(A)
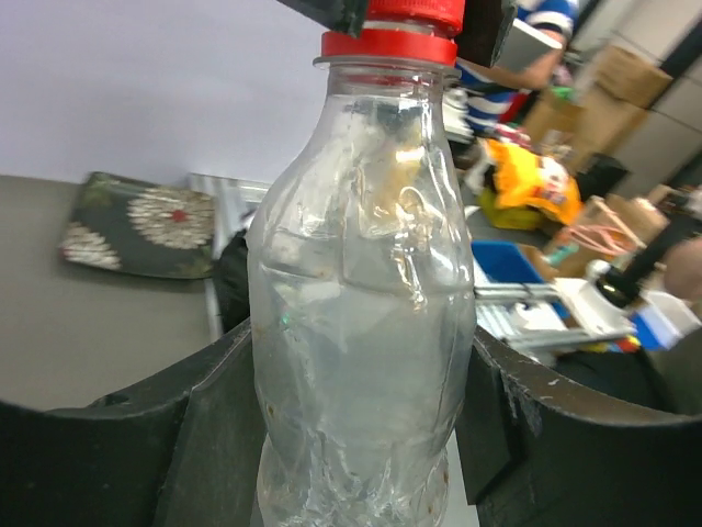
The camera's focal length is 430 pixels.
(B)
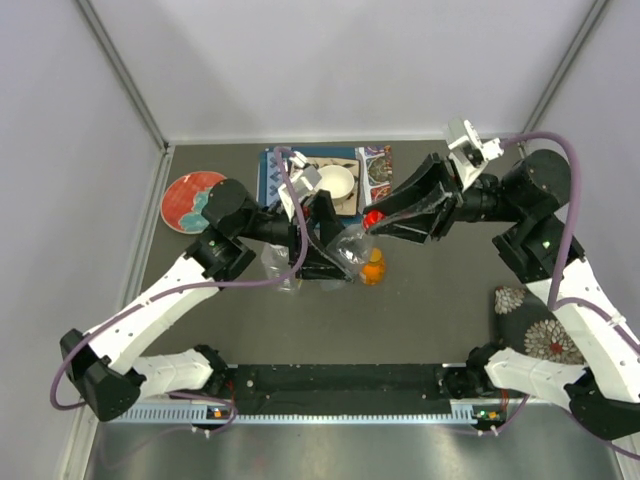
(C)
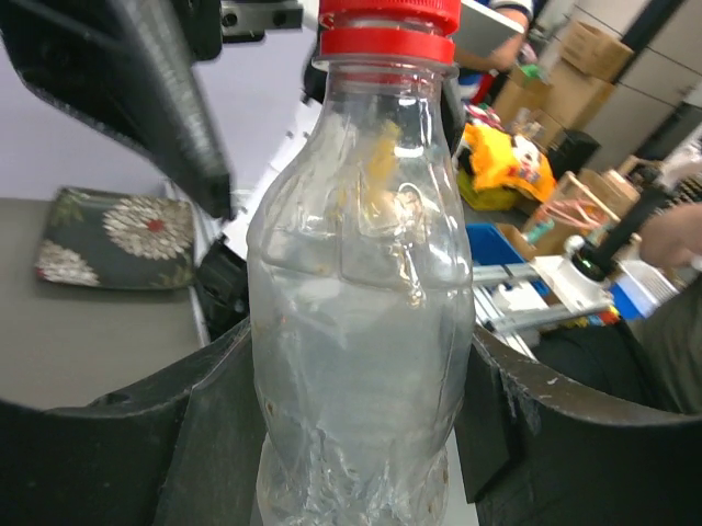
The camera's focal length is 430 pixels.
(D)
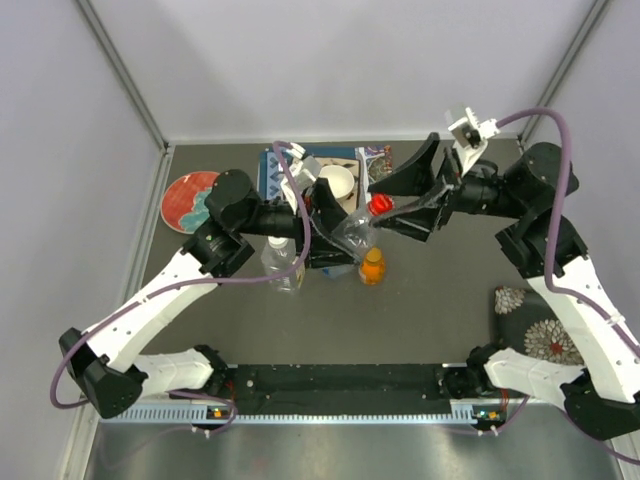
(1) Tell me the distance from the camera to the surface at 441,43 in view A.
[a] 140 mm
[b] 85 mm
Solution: [b]
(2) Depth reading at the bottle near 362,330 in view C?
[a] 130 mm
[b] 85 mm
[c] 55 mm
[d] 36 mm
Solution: [b]
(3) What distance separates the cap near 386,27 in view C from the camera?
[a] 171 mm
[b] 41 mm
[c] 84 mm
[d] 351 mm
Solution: [c]
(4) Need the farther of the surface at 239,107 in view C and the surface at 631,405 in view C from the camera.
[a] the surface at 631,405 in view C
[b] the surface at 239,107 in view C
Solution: [b]
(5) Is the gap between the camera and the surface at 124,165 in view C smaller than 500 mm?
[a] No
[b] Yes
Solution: [a]
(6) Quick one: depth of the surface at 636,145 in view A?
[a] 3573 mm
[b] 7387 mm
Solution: [a]
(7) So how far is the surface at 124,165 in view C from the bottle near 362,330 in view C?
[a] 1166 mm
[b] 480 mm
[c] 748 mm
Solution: [c]
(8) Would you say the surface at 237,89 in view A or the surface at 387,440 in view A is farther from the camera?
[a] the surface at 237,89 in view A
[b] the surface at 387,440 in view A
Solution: [a]
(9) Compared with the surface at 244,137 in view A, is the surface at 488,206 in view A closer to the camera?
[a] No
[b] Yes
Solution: [a]
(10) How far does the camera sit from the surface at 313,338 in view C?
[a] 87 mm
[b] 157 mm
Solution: [a]
